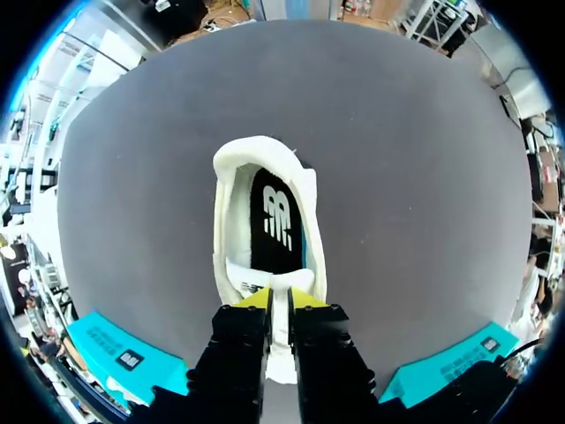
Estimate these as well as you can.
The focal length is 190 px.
Relative to the camera, the shoe tongue at (295,280) sits at a depth of 119 mm.
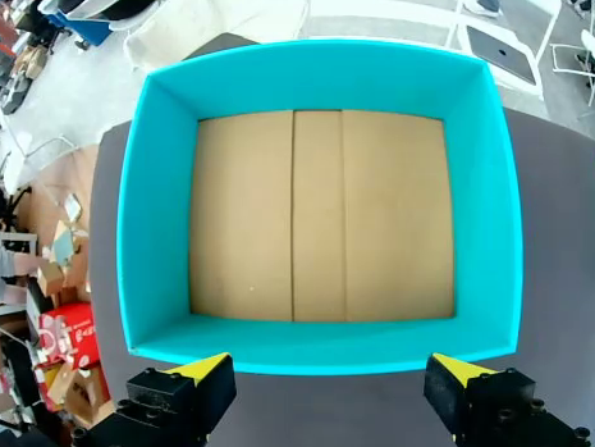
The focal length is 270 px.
Relative to the camera, the empty teal shoebox at (155,199) sits at a depth of 281 mm.
